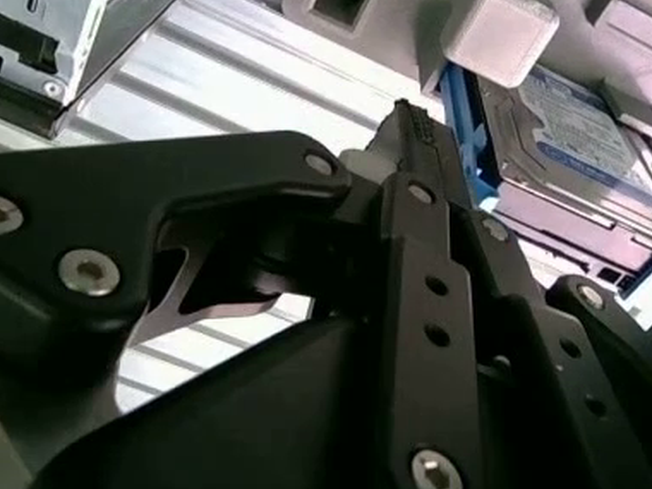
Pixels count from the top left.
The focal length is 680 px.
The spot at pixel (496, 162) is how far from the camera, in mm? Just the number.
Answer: 228
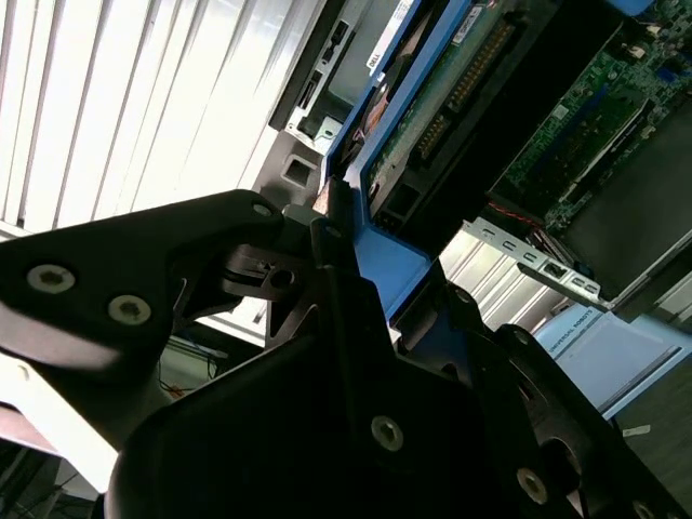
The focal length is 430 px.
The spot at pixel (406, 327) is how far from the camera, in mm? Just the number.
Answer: 133
